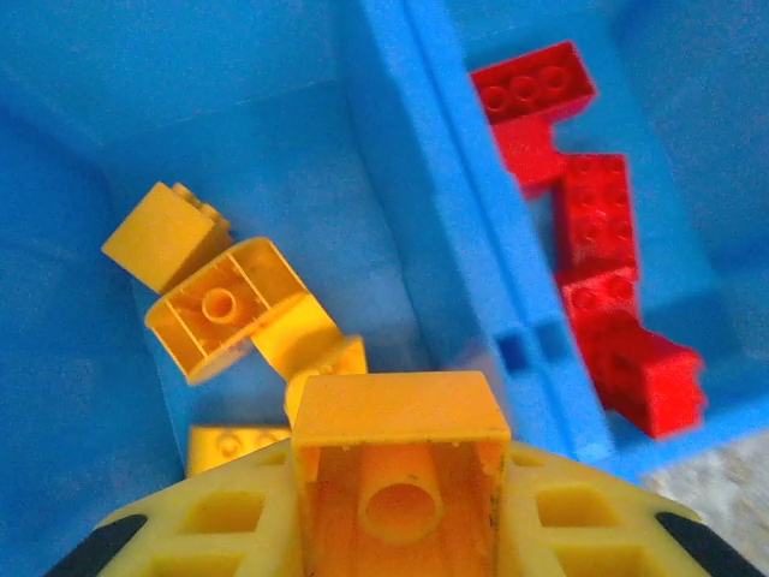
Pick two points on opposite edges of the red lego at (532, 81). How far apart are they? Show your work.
Physical size: about 3.3 cm
Edge pixels: (524, 56), (545, 119)
Size in pixels = sqrt((545 - 524)^2 + (119 - 56)^2) = 66 px
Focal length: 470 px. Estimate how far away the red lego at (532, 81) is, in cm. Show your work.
Depth = focal length * physical size / size in pixels = 470 * 3.3 / 66 = 23.5 cm
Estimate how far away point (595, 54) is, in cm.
25.3
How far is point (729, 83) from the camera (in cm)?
19.9
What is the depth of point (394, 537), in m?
0.071
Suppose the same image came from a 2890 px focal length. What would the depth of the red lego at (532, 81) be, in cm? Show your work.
Depth = focal length * physical size / size in pixels = 2890 * 3.3 / 66 = 144.5 cm
